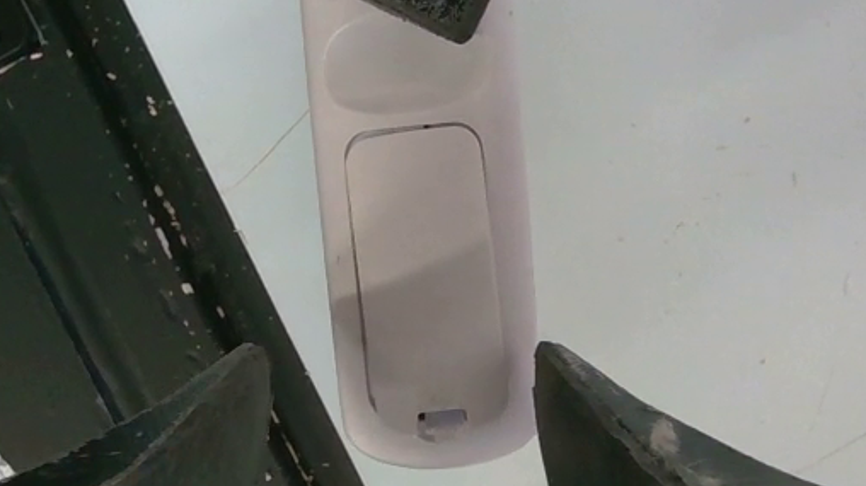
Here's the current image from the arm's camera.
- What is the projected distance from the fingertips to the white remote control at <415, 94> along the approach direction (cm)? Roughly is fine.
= 4
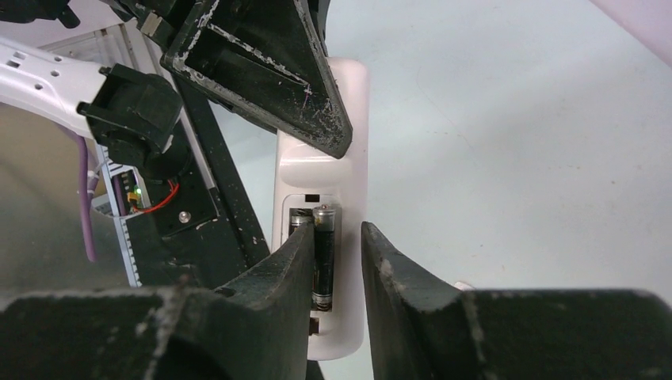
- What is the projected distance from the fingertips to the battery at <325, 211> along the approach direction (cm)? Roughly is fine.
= 1
